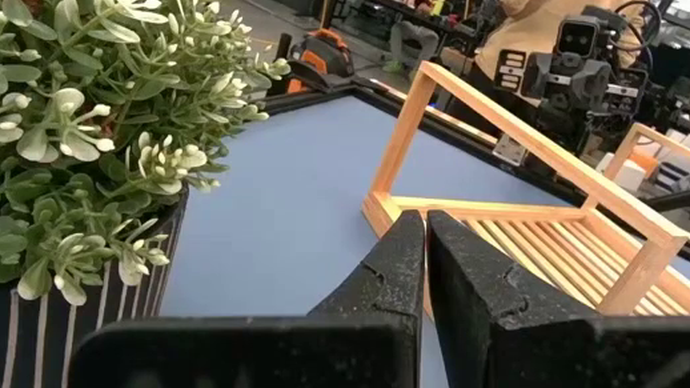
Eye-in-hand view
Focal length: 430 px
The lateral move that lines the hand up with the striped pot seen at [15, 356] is 12 centimetres to the left.
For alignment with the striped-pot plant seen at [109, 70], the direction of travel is left.
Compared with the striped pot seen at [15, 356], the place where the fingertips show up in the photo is higher.
